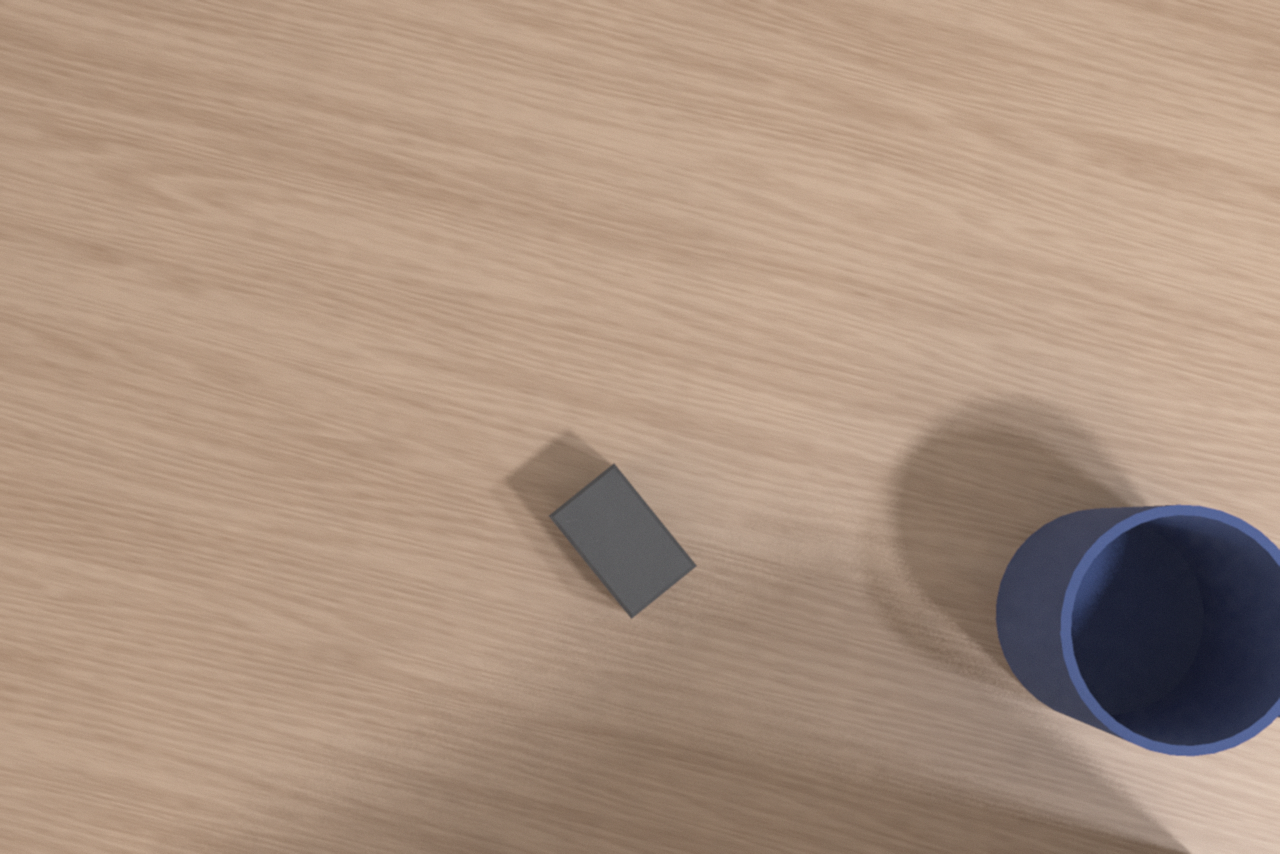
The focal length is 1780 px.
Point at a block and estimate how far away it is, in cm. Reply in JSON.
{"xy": [622, 541], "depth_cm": 57.0}
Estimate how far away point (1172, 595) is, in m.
0.599
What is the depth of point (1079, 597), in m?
0.599
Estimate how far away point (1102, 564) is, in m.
0.600
